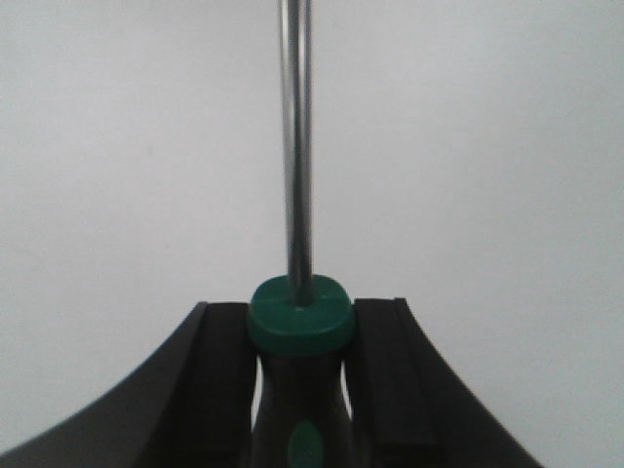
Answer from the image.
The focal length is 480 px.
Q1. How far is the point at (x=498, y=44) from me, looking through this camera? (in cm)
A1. ~26.9 cm

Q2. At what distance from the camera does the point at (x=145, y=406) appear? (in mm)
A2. ~71 mm

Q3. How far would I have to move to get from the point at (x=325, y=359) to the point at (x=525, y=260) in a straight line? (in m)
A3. ~0.194 m

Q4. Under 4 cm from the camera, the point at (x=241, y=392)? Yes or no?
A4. no

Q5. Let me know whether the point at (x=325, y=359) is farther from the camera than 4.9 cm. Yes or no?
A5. yes

